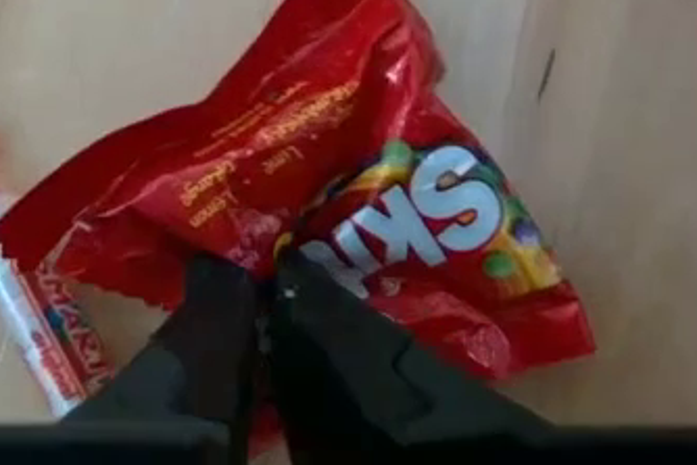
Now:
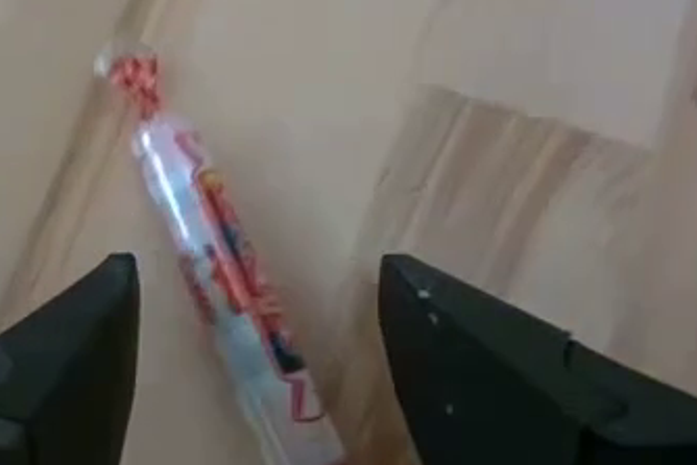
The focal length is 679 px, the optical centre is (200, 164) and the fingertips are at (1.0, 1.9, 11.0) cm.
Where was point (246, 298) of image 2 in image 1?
[75, 382]
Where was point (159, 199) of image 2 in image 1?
out of view
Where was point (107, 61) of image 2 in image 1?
out of view
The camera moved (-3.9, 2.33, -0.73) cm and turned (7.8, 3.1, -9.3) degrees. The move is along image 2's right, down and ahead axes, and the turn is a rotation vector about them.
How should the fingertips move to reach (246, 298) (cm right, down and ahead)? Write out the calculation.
Match in image 1: (75, 382)
Lens distortion: small
Corrected for the turn = (75, 382) rotated by (-7.8, -3.1, 9.3) degrees = (-15, 464)
Disparity in x = -15 - 246 = -261 px
Pixels from centre = -15 - 200 = -215 px
Depth = (focal length × move right - pixels from centre × move ahead) / disparity = (679 × (-3.9) - (-215) × (-0.73)) / (-261) = (-2648.1 - 156.95) / (-261) = -2805.05 / (-261) = 10.7 cm
Right of the camera = (x - centre x) × depth / focal length = (246 - 200) × 10.7 / 679 = 0.7 cm
Down from the camera = (y - centre y) × depth / focal length = (298 - 164) × 10.7 / 679 = 2.1 cm
Offset = (right, down, depth) - fingertips = (0.7, 2.1, 10.7) - (1.0, 1.9, 11.0) = (-0.3, 0.2, -0.3) cm
Between the fingers? yes
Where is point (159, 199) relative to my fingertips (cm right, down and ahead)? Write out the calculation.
Match in image 1: out of view, so can't triangulate
Depth by eye ≈ 12.3 cm
Right of the camera = (x - centre x) × depth / focal length = (159 - 200) × 12.3 / 679 = -0.7 cm
Down from the camera = (y - centre y) × depth / focal length = (199 - 164) × 12.3 / 679 = 0.6 cm
Offset = (right, down, depth) - fingertips = (-0.7, 0.6, 12.3) - (1.0, 1.9, 11.0) = (-1.7, -1.3, 1.3) cm
Between the fingers? no
